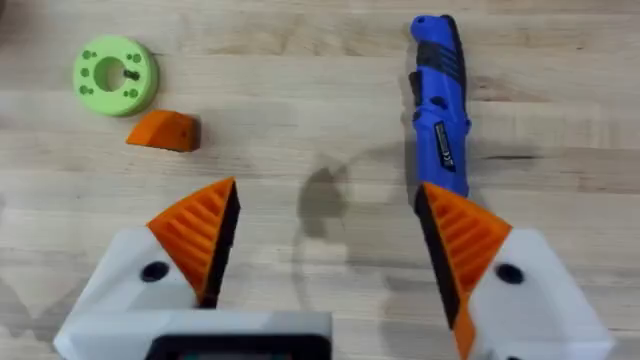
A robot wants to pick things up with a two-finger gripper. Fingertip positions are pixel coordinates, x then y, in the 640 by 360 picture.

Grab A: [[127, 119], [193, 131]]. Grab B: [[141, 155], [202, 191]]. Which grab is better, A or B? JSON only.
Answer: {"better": "A", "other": "slips"}

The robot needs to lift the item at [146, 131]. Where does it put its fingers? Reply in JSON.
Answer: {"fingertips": [[145, 100], [167, 163]]}

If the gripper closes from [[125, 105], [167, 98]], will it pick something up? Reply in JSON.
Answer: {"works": false, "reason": "finger_hits_object"}

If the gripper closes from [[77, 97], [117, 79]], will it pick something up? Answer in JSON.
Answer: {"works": true}

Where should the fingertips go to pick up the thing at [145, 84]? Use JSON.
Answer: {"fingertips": [[102, 122], [119, 80]]}

